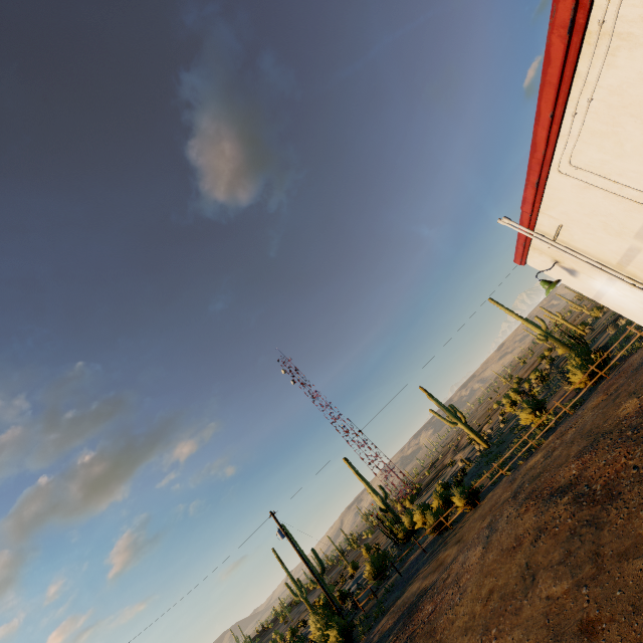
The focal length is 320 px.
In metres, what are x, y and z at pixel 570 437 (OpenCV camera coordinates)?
(10.88, 5.08, 14.07)

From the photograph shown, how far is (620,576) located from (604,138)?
7.35 m

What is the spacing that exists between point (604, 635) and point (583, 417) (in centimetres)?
1238

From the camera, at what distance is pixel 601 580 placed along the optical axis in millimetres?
6086

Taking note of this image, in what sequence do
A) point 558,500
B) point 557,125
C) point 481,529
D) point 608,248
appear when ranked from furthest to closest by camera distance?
point 481,529, point 558,500, point 608,248, point 557,125

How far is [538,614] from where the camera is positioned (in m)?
6.85

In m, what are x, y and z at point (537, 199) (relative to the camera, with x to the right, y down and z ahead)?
(3.41, -1.93, 5.09)

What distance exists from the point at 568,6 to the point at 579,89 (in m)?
0.89

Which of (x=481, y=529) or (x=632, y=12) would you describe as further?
(x=481, y=529)

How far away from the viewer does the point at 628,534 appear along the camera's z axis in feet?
21.0

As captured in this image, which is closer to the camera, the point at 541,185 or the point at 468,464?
the point at 541,185

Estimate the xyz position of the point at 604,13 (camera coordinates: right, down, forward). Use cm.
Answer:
(211, -230, 240)

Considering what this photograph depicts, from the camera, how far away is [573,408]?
17.4 meters

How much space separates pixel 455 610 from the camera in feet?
34.0

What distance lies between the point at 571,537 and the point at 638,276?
673 centimetres

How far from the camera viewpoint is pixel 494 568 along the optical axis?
10.2 meters

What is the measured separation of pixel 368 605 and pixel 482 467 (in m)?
14.6

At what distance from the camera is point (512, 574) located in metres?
8.98

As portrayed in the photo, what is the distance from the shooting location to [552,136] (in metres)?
3.74

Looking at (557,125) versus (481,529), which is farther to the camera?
(481,529)

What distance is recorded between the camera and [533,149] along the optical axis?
4078mm

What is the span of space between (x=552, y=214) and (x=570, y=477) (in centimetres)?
972

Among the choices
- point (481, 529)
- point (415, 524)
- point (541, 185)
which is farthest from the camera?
point (415, 524)
